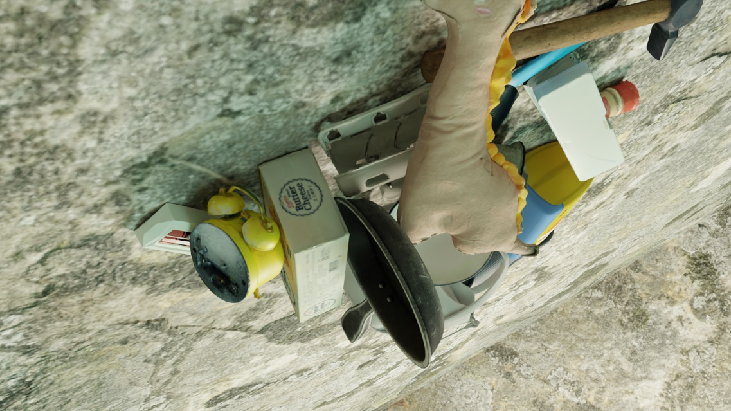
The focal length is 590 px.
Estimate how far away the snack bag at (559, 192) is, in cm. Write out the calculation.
Endpoints: (545, 143), (545, 242)
Physical span ≈ 15.5 cm
Apparent span = 242 − 143 = 99 px
Depth = focal length × physical span ÷ apparent span = 590 × 15.5 ÷ 99 = 92.4 cm
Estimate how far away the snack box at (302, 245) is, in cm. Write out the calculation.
Endpoints: (289, 153), (330, 310)
Physical span ≈ 17.6 cm
Apparent span = √((330 − 289)² + (310 − 153)²) = 162 px
Depth = focal length × physical span ÷ apparent span = 590 × 17.6 ÷ 162 = 64.1 cm
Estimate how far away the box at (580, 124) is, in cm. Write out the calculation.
Endpoints: (550, 65), (611, 169)
Physical span ≈ 14.8 cm
Apparent span = √((611 − 550)² + (169 − 65)²) = 121 px
Depth = focal length × physical span ÷ apparent span = 590 × 14.8 ÷ 121 = 72.2 cm
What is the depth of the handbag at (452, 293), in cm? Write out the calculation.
Endpoints: (346, 333), (506, 254)
Physical span ≈ 23.0 cm
Apparent span = √((506 − 346)² + (333 − 254)²) = 178 px
Depth = focal length × physical span ÷ apparent span = 590 × 23.0 ÷ 178 = 76.2 cm
